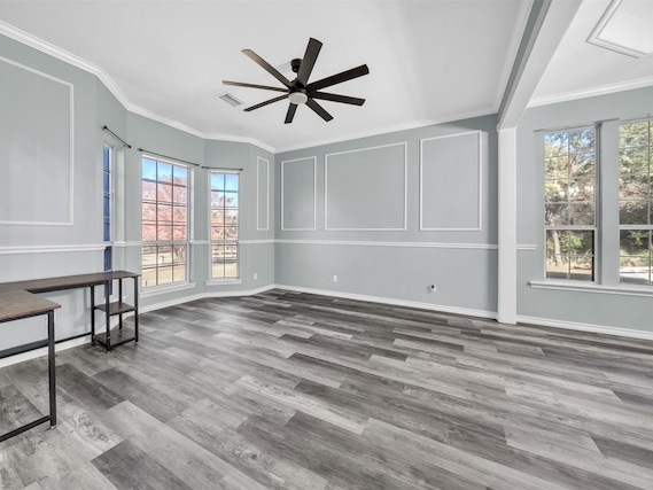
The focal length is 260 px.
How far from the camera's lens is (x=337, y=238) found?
4966mm

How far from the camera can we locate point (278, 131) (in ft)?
14.9

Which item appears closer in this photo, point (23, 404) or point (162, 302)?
point (23, 404)

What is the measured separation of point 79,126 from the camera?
258 centimetres

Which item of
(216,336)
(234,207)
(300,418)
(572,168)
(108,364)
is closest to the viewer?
(300,418)

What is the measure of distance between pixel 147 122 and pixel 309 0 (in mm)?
3066

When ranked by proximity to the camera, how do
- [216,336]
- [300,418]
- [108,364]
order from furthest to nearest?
[216,336]
[108,364]
[300,418]

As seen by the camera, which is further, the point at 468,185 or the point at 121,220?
the point at 468,185

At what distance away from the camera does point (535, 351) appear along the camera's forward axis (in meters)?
2.77

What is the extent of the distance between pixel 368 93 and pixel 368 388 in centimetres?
329

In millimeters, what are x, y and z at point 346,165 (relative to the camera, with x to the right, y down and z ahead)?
(328, -1452, 4830)

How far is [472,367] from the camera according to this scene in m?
2.40

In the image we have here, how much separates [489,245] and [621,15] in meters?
2.45

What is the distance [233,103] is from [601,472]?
4580 millimetres

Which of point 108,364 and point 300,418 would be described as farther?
point 108,364

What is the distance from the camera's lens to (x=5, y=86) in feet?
6.94

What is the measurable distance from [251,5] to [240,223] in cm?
339

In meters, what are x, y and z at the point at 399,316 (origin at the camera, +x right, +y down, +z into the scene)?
(1.03, 1.03, 3.84)

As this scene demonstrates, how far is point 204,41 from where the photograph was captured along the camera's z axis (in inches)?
93.6

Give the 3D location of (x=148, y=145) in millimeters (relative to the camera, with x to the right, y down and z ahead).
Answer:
(-2666, -1486, 3739)

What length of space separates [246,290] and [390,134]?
3.79 m

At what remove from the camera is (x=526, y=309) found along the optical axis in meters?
3.65

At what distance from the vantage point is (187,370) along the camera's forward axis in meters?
2.18
